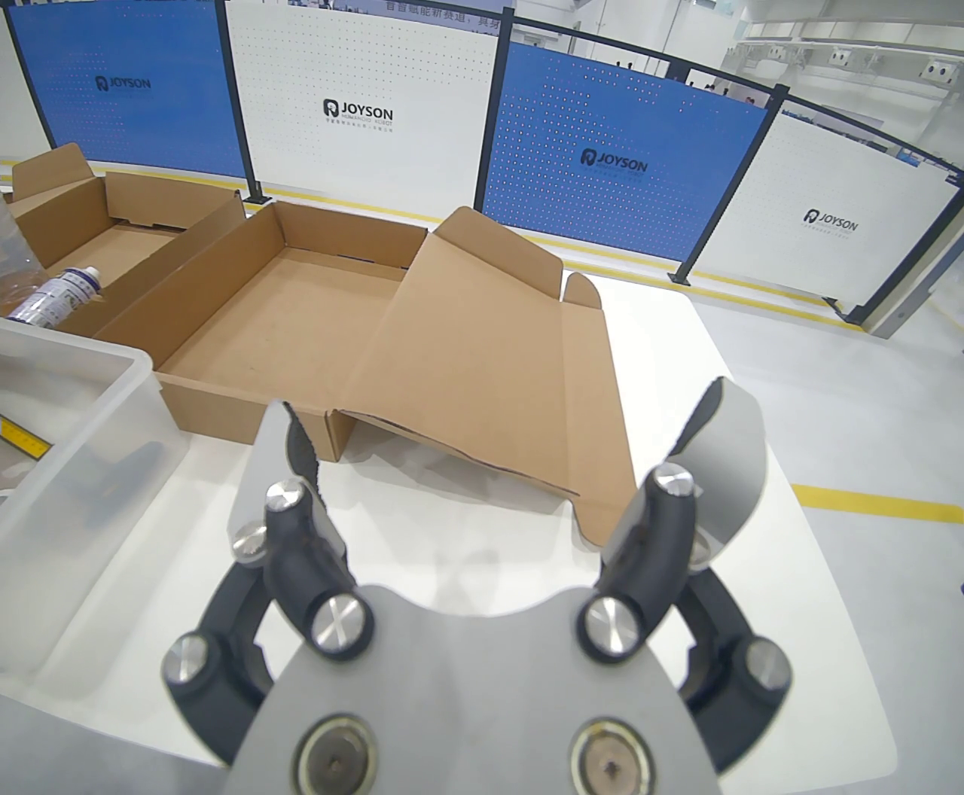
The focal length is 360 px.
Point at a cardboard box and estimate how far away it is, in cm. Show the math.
Pixel: (463, 351)
Endpoints: (171, 275), (618, 400)
Apparent size = √((618 − 171)² + (400 − 275)²) = 464 px
True size ≈ 48.2 cm
Distance from the camera = focal length × true size ÷ apparent size = 360 × 48.2 ÷ 464 = 37.4 cm
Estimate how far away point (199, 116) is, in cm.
207.4
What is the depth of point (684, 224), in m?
2.289
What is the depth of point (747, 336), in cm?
211.6
